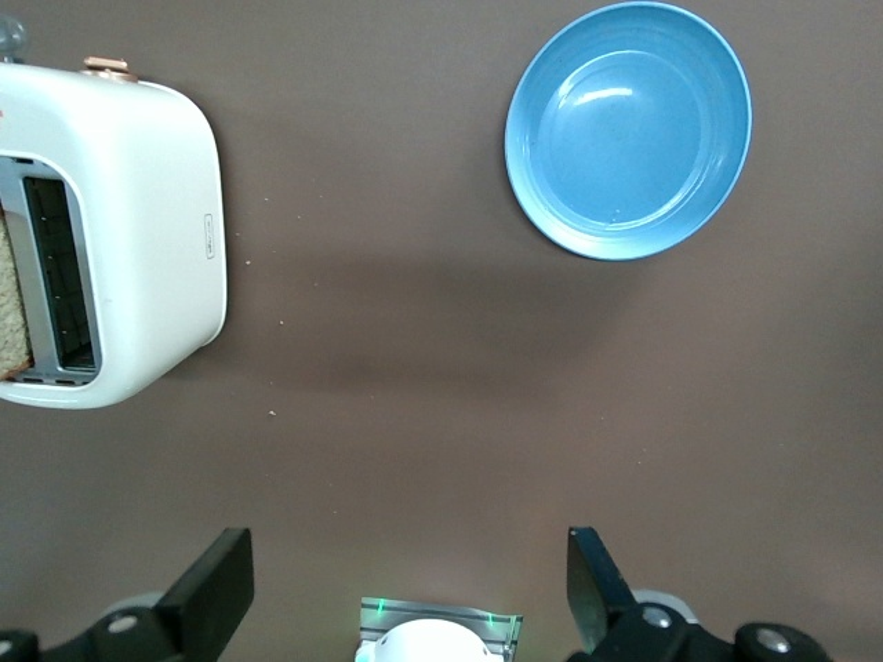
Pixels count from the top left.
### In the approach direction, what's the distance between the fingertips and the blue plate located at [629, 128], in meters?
0.305

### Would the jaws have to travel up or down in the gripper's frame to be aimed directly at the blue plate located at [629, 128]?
up

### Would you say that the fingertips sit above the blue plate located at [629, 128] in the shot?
no

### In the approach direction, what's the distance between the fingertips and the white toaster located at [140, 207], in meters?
0.197

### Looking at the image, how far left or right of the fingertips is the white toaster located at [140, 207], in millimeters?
192 left

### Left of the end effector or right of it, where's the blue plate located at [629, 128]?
right

